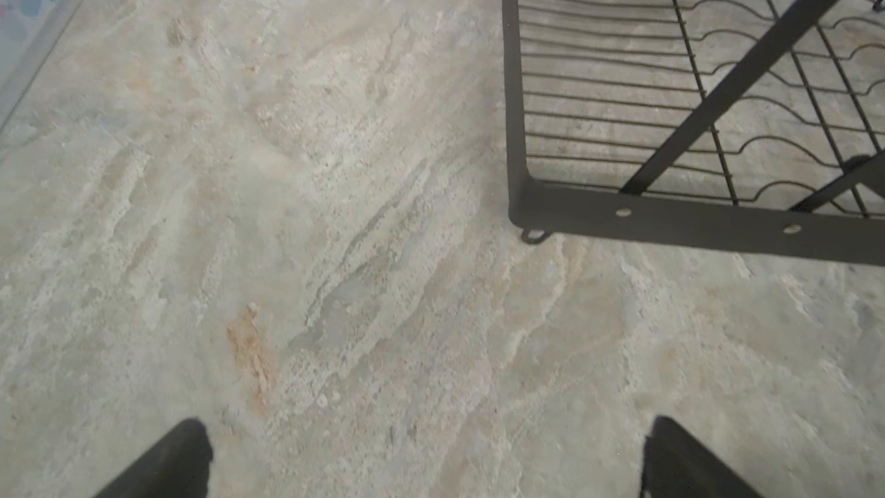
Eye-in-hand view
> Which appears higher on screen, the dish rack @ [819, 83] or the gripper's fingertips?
In the 2D image, the dish rack @ [819, 83] appears higher than the gripper's fingertips.
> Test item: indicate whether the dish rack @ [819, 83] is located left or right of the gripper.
Looks like right.
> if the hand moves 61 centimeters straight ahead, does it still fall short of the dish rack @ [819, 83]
Nope
